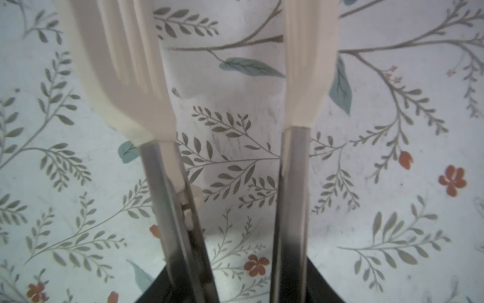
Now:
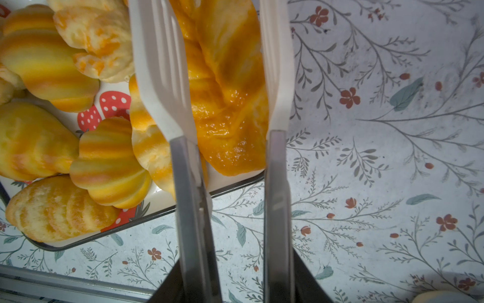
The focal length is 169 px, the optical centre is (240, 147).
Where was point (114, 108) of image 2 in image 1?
out of view
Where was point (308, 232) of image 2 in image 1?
out of view
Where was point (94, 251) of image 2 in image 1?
out of view
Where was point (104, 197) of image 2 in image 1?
out of view
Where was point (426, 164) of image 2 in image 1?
out of view
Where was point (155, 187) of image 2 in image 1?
out of view
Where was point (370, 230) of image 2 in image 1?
out of view
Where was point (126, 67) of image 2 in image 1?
out of view
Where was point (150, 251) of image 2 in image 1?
out of view
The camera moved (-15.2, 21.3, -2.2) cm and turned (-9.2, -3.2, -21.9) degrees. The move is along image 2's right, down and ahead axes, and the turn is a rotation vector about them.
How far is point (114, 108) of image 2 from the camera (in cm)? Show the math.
Same point in image 1: out of view, so can't triangulate
Estimated depth: about 19.0 cm
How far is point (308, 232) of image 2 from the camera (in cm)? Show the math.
Same point in image 1: out of view, so can't triangulate
Estimated depth: about 19.6 cm
